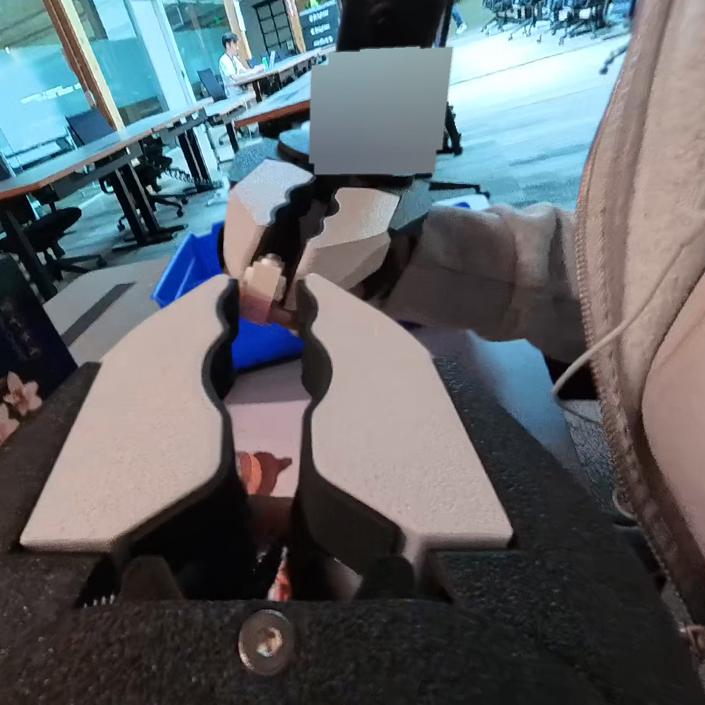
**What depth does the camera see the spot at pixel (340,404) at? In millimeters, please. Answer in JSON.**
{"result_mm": 86}

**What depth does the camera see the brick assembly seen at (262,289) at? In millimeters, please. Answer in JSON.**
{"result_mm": 131}

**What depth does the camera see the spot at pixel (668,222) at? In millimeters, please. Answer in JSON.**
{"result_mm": 197}

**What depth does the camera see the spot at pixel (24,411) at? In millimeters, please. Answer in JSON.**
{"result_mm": 321}

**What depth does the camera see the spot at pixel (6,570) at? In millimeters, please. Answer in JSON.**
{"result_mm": 56}

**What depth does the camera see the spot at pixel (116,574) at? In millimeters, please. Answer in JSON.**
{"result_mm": 61}

